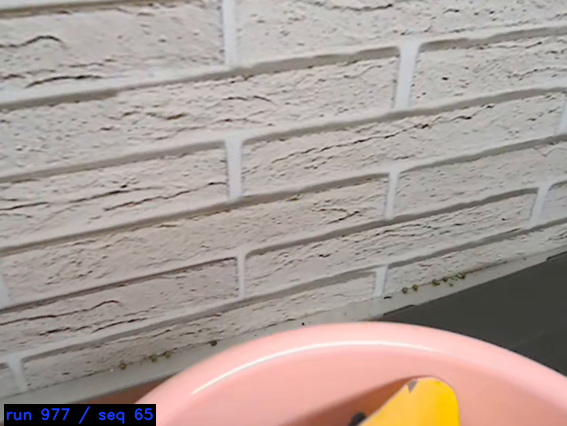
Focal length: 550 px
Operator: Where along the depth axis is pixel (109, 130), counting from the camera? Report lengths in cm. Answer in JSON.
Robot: {"value_cm": 35.0}
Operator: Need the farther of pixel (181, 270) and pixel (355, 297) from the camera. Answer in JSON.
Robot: {"value": "pixel (355, 297)"}
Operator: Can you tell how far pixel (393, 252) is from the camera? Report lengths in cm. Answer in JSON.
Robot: {"value_cm": 49.6}
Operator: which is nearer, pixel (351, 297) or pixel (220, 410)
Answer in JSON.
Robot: {"value": "pixel (220, 410)"}
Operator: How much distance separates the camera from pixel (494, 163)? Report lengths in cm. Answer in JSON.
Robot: {"value_cm": 48.8}
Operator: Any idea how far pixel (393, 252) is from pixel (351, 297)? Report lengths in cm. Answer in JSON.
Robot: {"value_cm": 5.4}
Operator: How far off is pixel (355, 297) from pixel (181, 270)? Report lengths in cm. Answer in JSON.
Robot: {"value_cm": 17.0}
